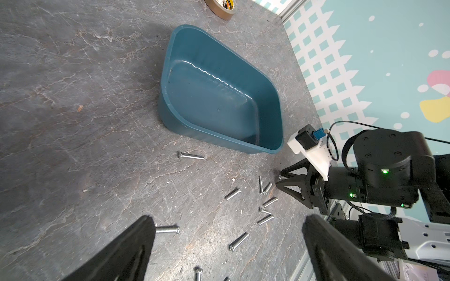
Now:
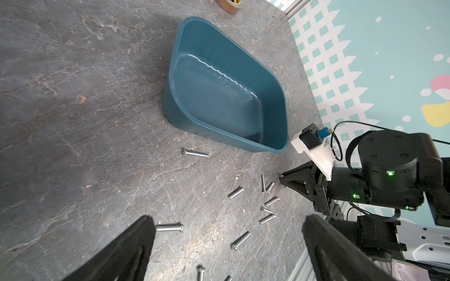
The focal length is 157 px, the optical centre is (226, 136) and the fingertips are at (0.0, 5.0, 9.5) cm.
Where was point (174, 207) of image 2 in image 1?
[171, 210]
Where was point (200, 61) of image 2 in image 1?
[195, 66]
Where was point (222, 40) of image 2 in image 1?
[215, 45]
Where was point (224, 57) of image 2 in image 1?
[218, 62]
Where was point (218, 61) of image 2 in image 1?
[212, 66]
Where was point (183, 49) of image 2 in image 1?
[176, 55]
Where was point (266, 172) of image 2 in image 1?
[263, 173]
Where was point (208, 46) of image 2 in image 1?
[202, 52]
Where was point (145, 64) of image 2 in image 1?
[140, 72]
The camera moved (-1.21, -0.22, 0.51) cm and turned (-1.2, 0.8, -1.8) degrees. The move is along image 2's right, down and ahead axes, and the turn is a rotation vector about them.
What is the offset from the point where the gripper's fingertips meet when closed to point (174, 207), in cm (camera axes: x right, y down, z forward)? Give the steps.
Match in image 1: (171, 210)
Lens distortion: small
With the camera's turn undone = (171, 210) rotated by (1.2, -0.8, 1.8) degrees = (167, 205)
Parallax in x = 167 − 174 = -7 px, too small to triangulate
Depth by eye ≈ 20.8 cm
Right of the camera ≈ -6.9 cm
Down from the camera ≈ 8.9 cm
From the fingertips = (right, down, depth) − fingertips = (-6.9, 8.9, 20.8) − (0.0, 5.0, 9.5) = (-6.9, 3.9, 11.3) cm
Between the fingers? no
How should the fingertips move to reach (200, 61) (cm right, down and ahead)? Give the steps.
Match in image 1: (195, 66)
Lens distortion: small
With the camera's turn undone = (195, 66) rotated by (1.2, -0.8, 1.8) degrees = (195, 61)
Parallax in x = 195 − 200 = -5 px, too small to triangulate
Depth by eye ≈ 29.0 cm
Right of the camera ≈ -4.7 cm
Down from the camera ≈ -12.9 cm
From the fingertips = (right, down, depth) − fingertips = (-4.7, -12.9, 29.0) − (0.0, 5.0, 9.5) = (-4.7, -17.9, 19.5) cm
Between the fingers? no
